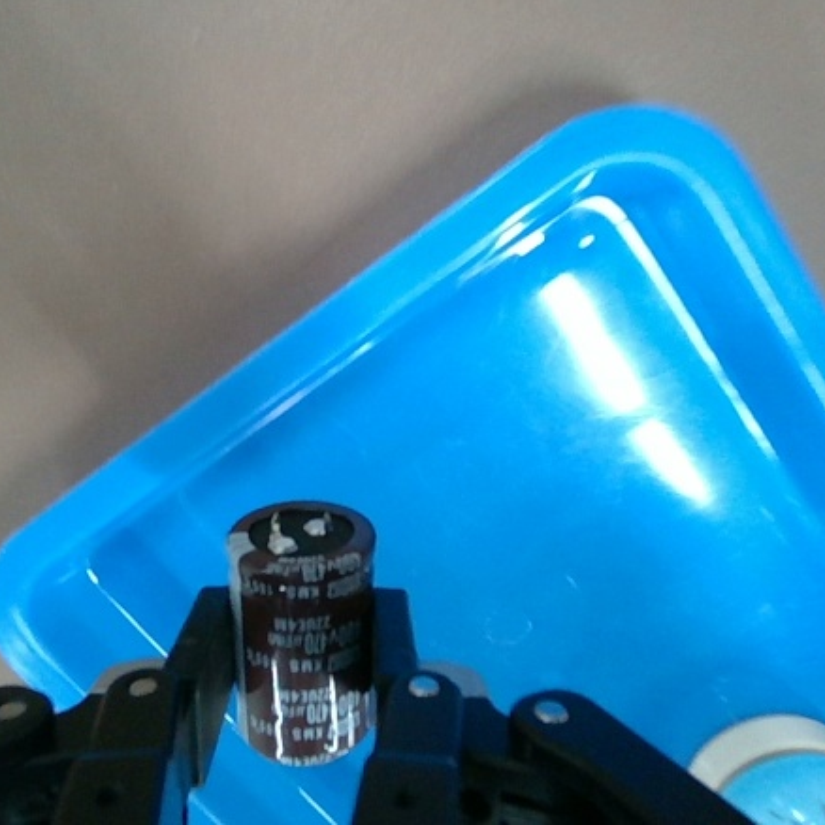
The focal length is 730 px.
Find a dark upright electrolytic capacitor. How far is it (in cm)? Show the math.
Position in the image: (300, 581)
Opposite edges: (300, 503), (303, 765)
Size in the image = √((303 − 300)² + (765 − 503)²) = 262 px
Physical size ≈ 5.3 cm
Depth = focal length × physical size / size in the image = 730 × 5.3 / 262 = 14.8 cm
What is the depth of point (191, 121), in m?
0.21
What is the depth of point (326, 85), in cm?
21.1
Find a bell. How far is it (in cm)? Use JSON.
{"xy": [792, 778], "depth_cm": 25.9}
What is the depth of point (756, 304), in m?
0.20
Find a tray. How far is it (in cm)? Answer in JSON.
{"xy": [624, 468], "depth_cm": 24.3}
